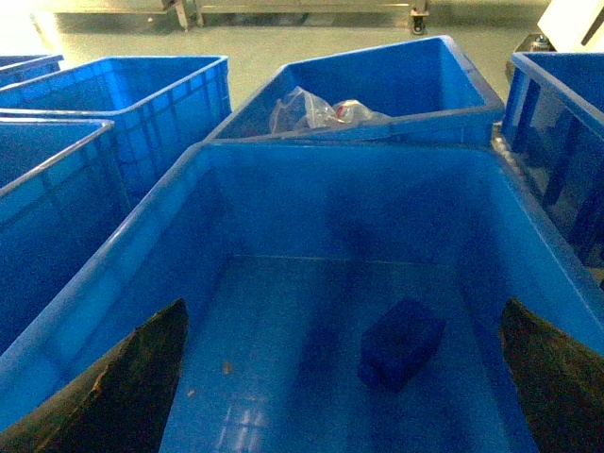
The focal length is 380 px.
tcp to the large blue bin at pixel 63,198 along the approach axis, how far
314 mm

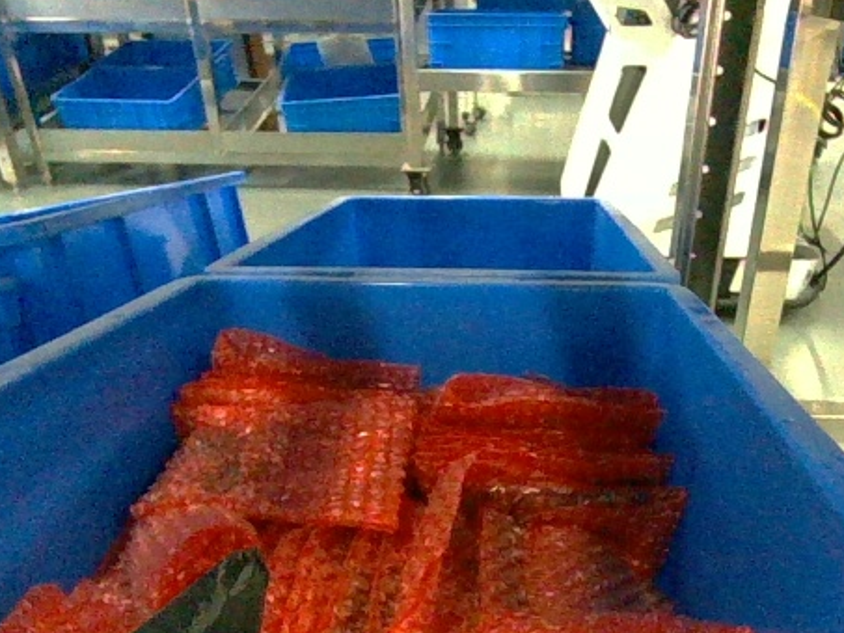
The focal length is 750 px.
tcp to the large blue bin at pixel 21,470 along the approach axis, how far
186 mm

